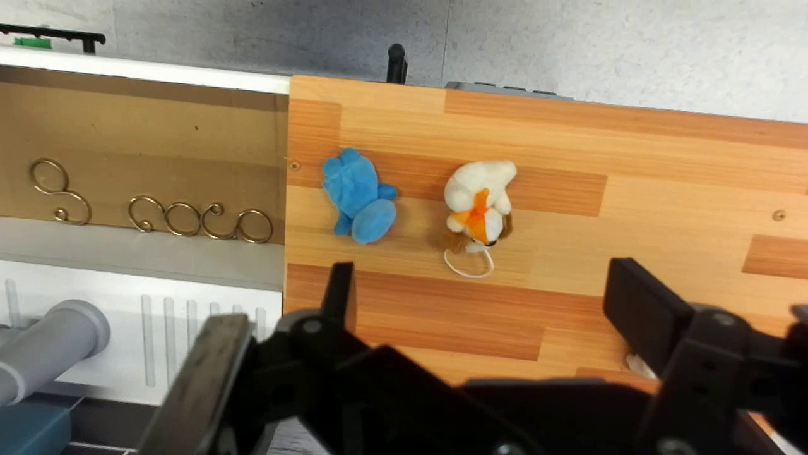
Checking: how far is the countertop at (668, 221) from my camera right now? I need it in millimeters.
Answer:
I'd estimate 353 millimeters.
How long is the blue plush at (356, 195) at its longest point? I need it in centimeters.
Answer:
About 7.0 centimeters, I think.
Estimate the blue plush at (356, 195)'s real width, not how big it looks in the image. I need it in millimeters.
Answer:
About 46 millimeters across.
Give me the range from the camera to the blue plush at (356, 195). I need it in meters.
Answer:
Roughly 0.323 meters.
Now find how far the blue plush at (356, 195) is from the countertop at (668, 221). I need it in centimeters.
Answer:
Somewhere around 23.7 centimeters.
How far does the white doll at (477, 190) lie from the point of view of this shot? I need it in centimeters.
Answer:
I'd say 33.4 centimeters.
